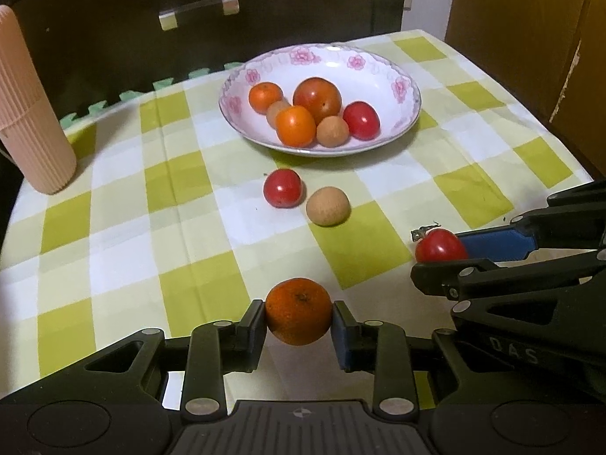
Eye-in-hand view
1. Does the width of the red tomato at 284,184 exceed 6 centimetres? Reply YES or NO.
NO.
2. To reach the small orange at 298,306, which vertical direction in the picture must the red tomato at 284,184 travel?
down
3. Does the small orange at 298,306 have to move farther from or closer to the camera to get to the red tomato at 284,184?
farther
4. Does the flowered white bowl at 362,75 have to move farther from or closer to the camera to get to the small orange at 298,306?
closer
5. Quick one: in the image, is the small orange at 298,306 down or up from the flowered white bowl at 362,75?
down
